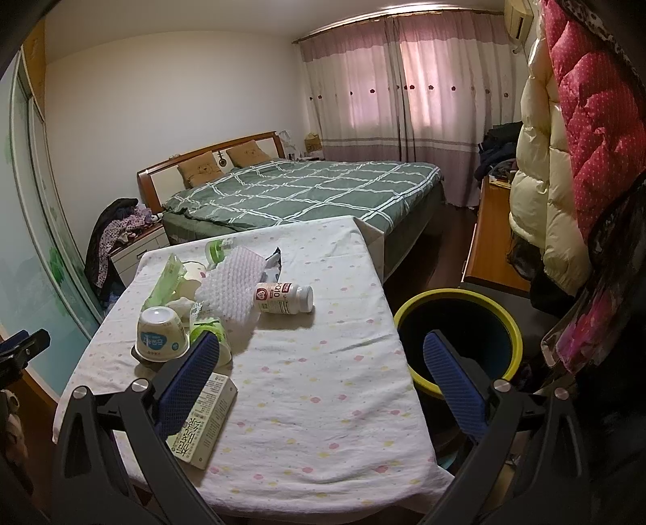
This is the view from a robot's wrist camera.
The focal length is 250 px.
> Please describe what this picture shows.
The picture shows a bedroom viewed from between two gripper fingers, with a cloth-covered table holding a bottle, a box and other small items in front of a bed, a curtained window, and clothes hanging on the right.
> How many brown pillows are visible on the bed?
Two pillows
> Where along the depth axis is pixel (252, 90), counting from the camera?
About 2.56 m
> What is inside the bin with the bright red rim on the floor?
The rim of the bin is yellow rather than red, and its dark interior shows no clearly identifiable contents.
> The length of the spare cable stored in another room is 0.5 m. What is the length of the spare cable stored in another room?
The spare cable is 0.5 m long.
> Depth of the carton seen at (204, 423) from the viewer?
About 0.19 m
